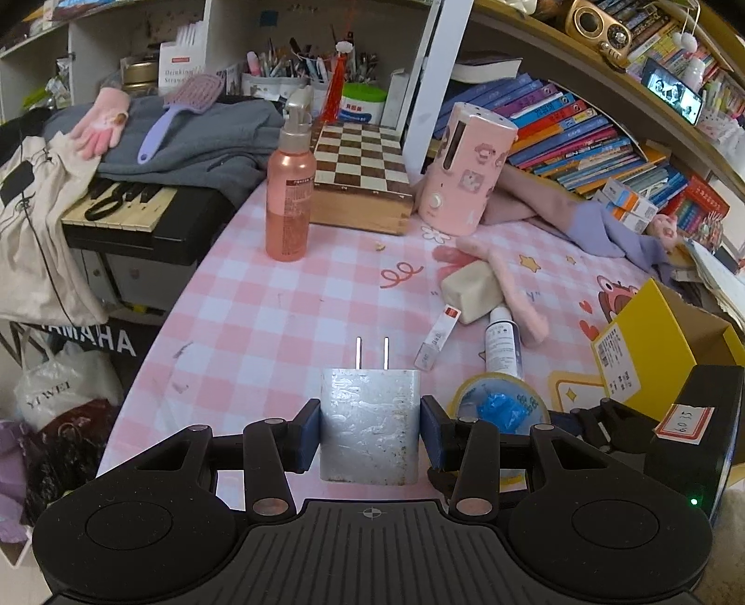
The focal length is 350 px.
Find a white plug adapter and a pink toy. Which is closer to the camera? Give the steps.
White plug adapter: pixel (368, 408), depth: about 13.1 cm
Pink toy: pixel (461, 177), depth: about 38.3 cm
Depths: 13.1 < 38.3
Closer: white plug adapter
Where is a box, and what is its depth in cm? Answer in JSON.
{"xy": [647, 352], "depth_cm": 27.0}
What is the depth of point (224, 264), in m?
0.326
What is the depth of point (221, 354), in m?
0.262
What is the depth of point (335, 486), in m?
0.209
